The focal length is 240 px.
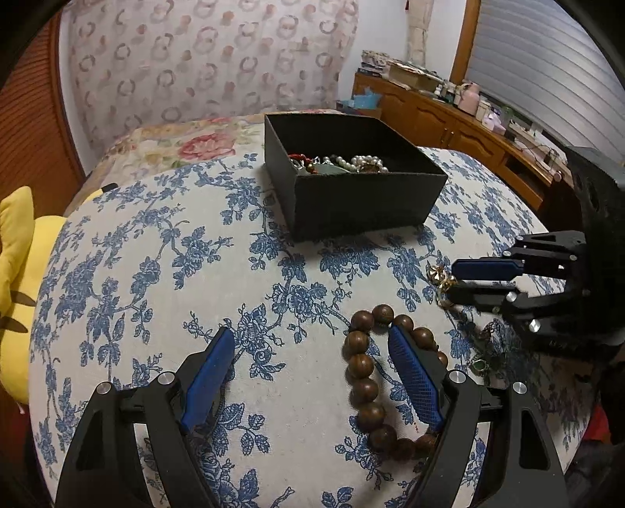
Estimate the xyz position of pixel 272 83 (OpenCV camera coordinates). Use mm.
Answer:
(-320, -1479, 1523)

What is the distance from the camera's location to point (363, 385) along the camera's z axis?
10.9cm

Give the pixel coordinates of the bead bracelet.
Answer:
(363,363)

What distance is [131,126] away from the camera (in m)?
1.238

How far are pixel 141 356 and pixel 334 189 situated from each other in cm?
15.9

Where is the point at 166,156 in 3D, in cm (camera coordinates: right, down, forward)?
(-60.2, -45.1, 78.2)

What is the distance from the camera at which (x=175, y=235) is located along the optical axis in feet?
0.557

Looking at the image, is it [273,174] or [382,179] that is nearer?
[382,179]

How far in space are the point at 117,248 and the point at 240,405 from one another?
16.3cm

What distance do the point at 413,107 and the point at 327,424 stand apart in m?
1.825

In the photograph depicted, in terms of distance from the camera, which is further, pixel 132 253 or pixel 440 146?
pixel 440 146

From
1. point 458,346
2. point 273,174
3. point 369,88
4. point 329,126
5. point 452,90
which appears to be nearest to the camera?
point 458,346

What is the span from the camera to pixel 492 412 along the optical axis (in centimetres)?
5.4

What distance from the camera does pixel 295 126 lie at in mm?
215

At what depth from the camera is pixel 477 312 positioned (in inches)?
6.05

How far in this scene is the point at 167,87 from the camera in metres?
1.174

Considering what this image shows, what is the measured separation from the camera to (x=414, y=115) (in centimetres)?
133.1

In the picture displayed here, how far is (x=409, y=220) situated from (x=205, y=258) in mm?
168
